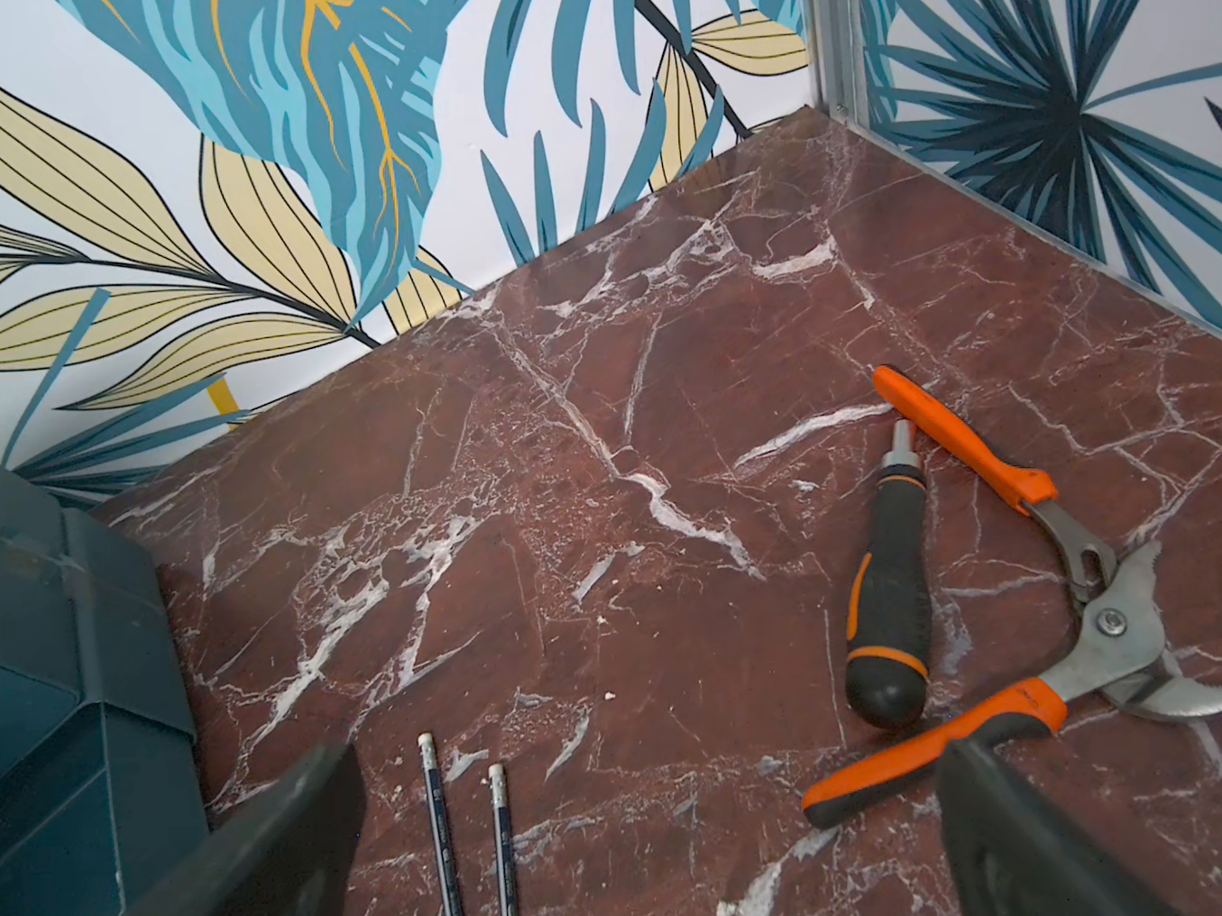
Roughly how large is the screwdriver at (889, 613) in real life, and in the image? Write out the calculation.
Physical size ≈ 15.4 cm
Edge pixels: (884, 728), (900, 420)
Apparent size = √((900 - 884)² + (728 - 420)²) = 308 px
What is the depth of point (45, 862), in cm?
35.7
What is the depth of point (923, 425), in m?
0.335
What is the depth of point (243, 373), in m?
0.600
